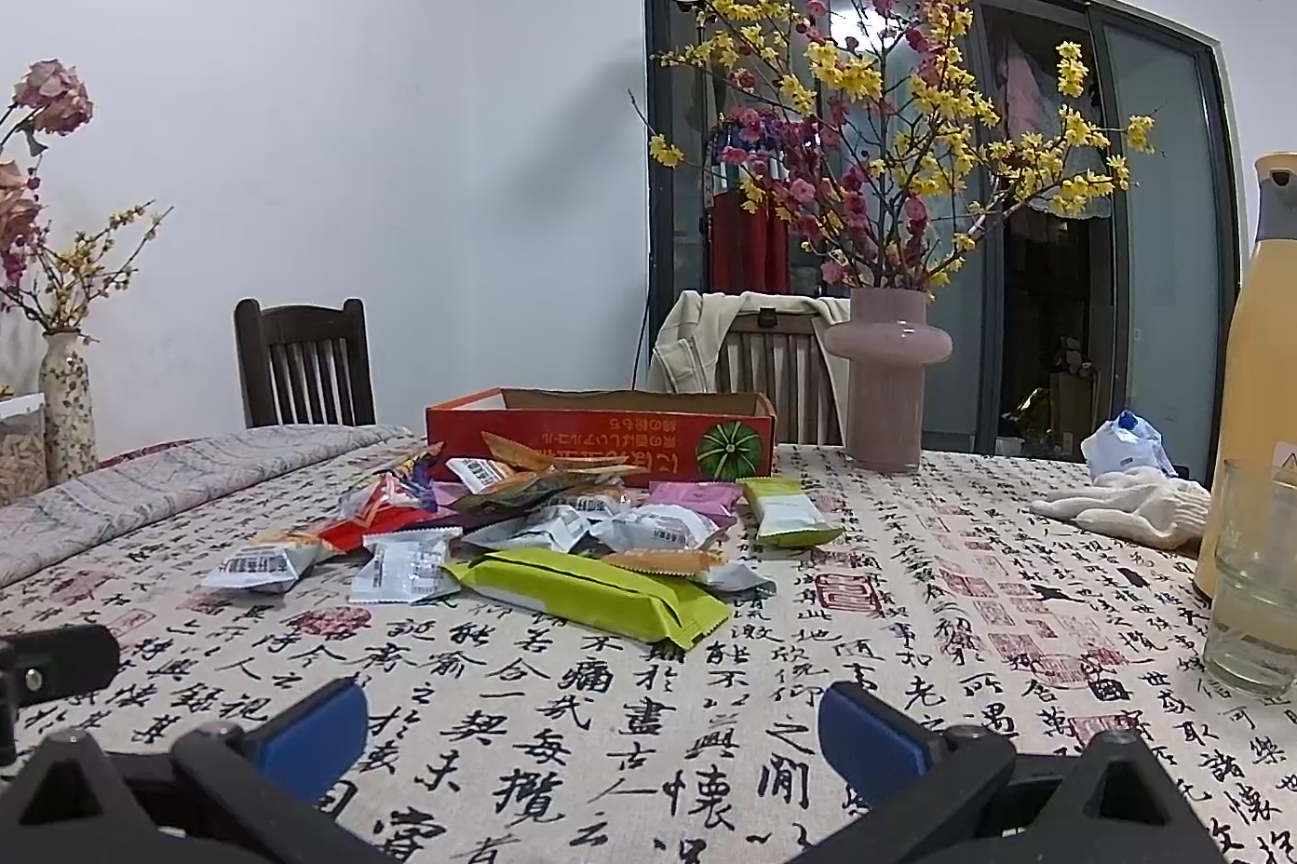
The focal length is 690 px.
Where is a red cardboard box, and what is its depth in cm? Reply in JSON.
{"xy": [683, 438], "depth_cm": 60.0}
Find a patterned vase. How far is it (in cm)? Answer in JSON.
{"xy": [62, 371], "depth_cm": 60.2}
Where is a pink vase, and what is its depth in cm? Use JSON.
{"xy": [884, 341], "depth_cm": 65.8}
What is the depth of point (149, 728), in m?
0.23
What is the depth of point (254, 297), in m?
1.12
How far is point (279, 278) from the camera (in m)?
1.18
